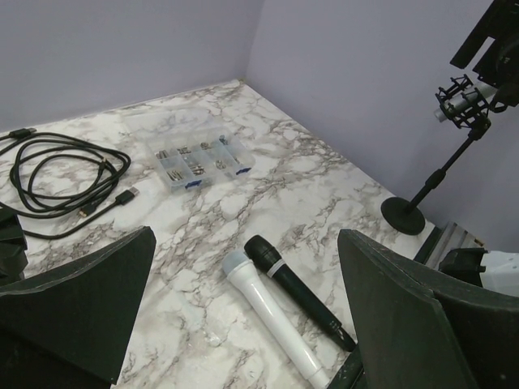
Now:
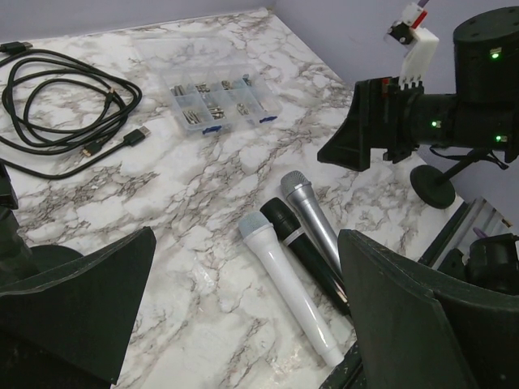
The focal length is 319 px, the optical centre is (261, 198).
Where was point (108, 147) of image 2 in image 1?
[102, 207]
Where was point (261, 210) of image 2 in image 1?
[244, 247]
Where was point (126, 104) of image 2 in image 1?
[117, 170]
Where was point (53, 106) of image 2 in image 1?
[53, 177]
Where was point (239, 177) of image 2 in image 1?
[221, 223]
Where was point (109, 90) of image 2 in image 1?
[102, 160]
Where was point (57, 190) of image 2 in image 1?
[56, 248]
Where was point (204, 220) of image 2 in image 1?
[191, 264]
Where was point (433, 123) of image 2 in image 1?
moved
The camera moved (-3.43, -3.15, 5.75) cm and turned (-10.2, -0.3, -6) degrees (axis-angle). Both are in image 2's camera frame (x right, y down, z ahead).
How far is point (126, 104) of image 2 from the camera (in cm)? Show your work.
Match in image 1: (117, 170)
Lens distortion: small
Corrected for the turn = (117, 170) rotated by (10.2, 0.3, 6) degrees = (121, 96)
Shift in y = 96 - 104 = -8 px, too small to triangulate
Estimated depth ≈ 53.6 cm
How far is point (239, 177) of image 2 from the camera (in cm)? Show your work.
Match in image 1: (221, 223)
Lens distortion: small
Corrected for the turn = (221, 223) rotated by (10.2, 0.3, 6) degrees = (223, 162)
Shift in x = 223 - 239 = -16 px
Pixels from centre = 223 - 261 = -38 px
Depth = (focal length · move right - pixels from centre · move ahead) / shift = (319 · (-3.43) - (-38) · 5.75) / (-16) = (-1094.17 - (-218.5)) / (-16) = -875.67 / (-16) = 54.7 cm
